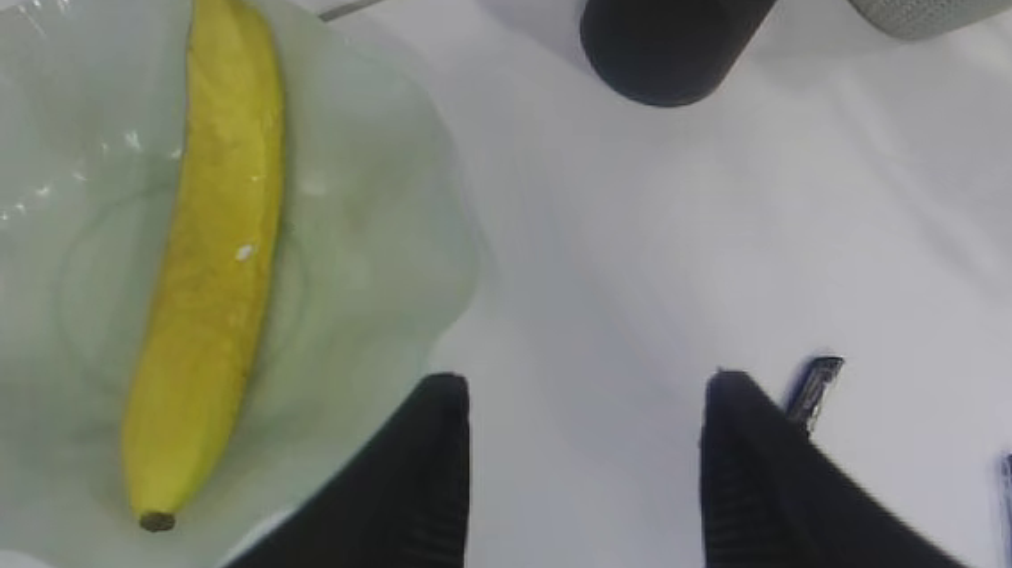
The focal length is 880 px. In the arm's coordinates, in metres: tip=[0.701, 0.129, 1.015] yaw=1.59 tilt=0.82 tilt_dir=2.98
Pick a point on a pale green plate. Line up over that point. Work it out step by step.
Pale green plate: at (393, 181)
Going straight down, the gripper lands at: (453, 549)
Gap right in the picture: about -0.036 m
Gap up in the picture: about 0.136 m
Picture right, in the arm's axes = (cos(yaw), sin(yaw)) = (cos(1.59), sin(1.59)) = (-0.019, 1.000)
Picture up, in the arm's axes = (-sin(yaw), cos(yaw)) = (-1.000, -0.019)
Move = gap right * picture right + gap up * picture up = -0.036 * (-0.019, 1.000) + 0.136 * (-1.000, -0.019) = (-0.135, -0.039) m
Target = tip + move = (0.701, 0.129) + (-0.135, -0.039) = (0.566, 0.090) m
Length of the move = sqrt((-0.135)^2 + (-0.039)^2) = 0.141 m
Lined up to begin with (within 0.02 m)? 0.141 >= 0.02, so no
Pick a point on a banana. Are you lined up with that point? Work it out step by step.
Banana: at (206, 234)
Going straight down, the gripper lands at: (453, 549)
Gap right in the picture: about -0.099 m
Gap up in the picture: about 0.100 m
Picture right, in the arm's axes = (cos(yaw), sin(yaw)) = (cos(1.59), sin(1.59)) = (-0.019, 1.000)
Picture up, in the arm's axes = (-sin(yaw), cos(yaw)) = (-1.000, -0.019)
Move = gap right * picture right + gap up * picture up = -0.099 * (-0.019, 1.000) + 0.100 * (-1.000, -0.019) = (-0.098, -0.101) m
Target = tip + move = (0.701, 0.129) + (-0.098, -0.101) = (0.603, 0.028) m
Length of the move = sqrt((-0.098)^2 + (-0.101)^2) = 0.141 m
Lined up (within 0.02 m)? 0.141 >= 0.02, so no
